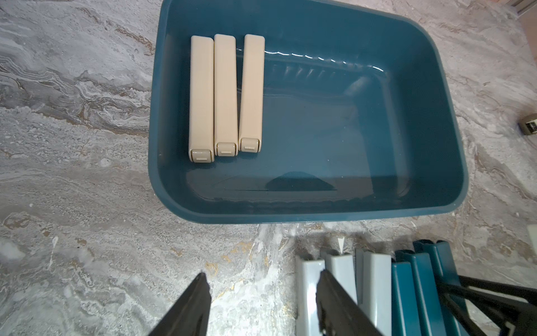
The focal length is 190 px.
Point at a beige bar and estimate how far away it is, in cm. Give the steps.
Pixel: (202, 48)
Opposite edges: (201, 36), (201, 162)
Span in the image = 162 - 36 = 126 px
True span ~ 14.1 cm
Depth = focal length * true span / span in the image = 190 * 14.1 / 126 = 21.3 cm
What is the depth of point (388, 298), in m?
0.21
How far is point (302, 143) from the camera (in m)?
0.26
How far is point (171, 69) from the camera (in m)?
0.20
